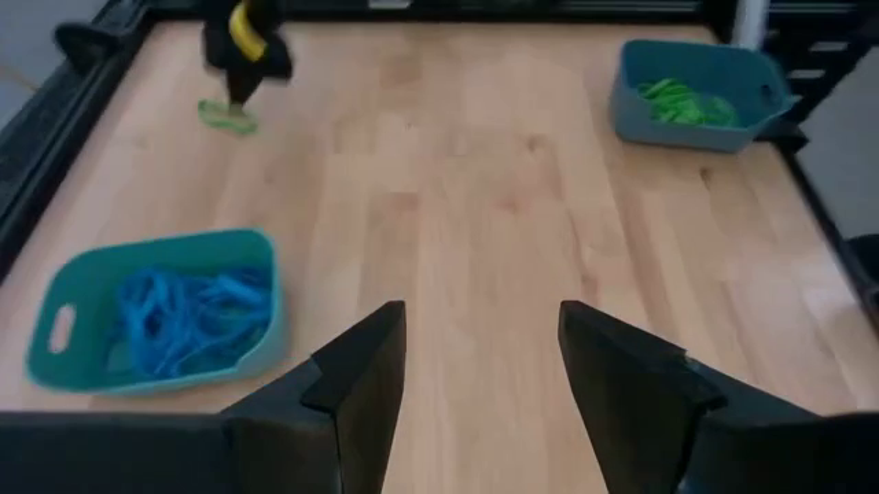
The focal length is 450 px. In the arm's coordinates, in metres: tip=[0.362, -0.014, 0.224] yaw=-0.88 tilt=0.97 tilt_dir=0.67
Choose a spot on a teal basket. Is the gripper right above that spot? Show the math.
Teal basket: pixel (74, 369)
Going straight down, the gripper lands at: (450, 477)
Offset right in the picture ≈ -0.256 m
Offset up in the picture ≈ 0.058 m
Picture right, in the arm's axes = (cos(yaw), sin(yaw)) = (cos(-0.88), sin(-0.88)) = (0.637, -0.771)
Picture up, in the arm's axes = (-sin(yaw), cos(yaw)) = (0.771, 0.637)
Move = offset right · picture right + offset up · picture up = -0.256 · (0.637, -0.771) + 0.058 · (0.771, 0.637) = (-0.118, 0.234) m
New position = tip + move = (0.362, -0.014) + (-0.118, 0.234) = (0.244, 0.220) m
Distance to move = √((-0.118)² + 0.234²) = 0.262 m
Lined up (within 0.02 m)? 0.262 ≥ 0.02, so no
